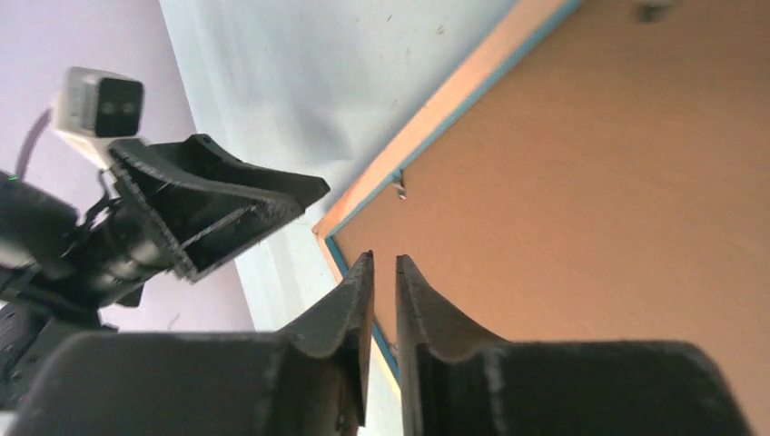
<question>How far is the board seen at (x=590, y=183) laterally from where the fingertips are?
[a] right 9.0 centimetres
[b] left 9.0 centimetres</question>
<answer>a</answer>
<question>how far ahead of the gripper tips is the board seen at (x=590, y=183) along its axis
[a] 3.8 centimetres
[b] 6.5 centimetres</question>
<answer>a</answer>
